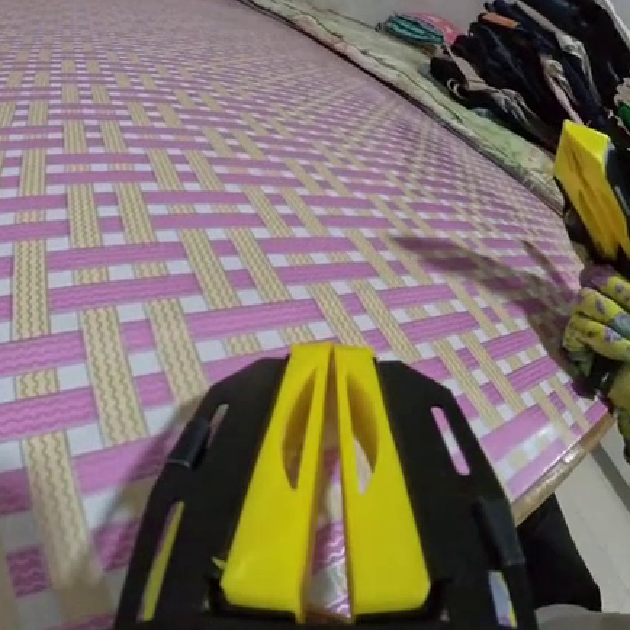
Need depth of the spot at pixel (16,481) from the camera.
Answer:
103mm.
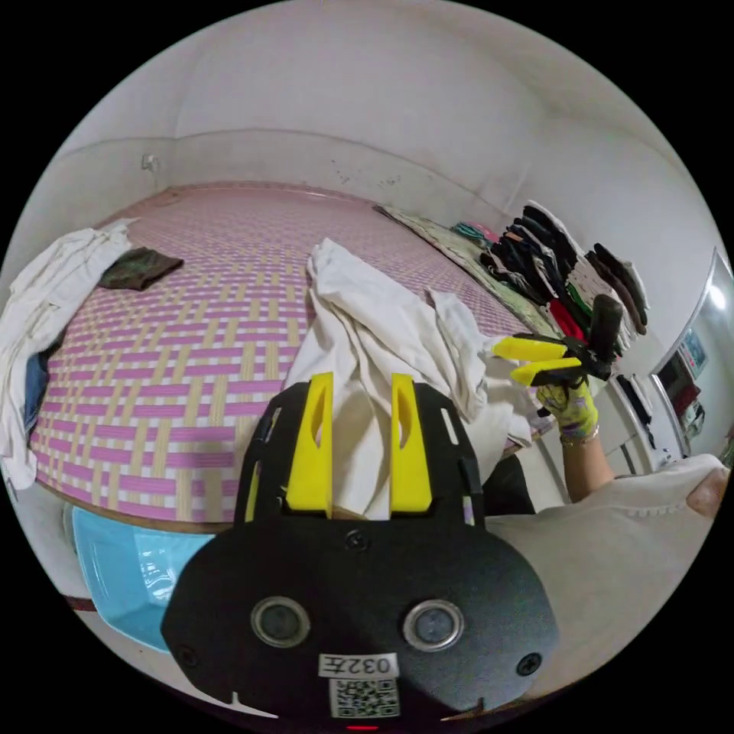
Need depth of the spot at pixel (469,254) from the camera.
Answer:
1075mm.
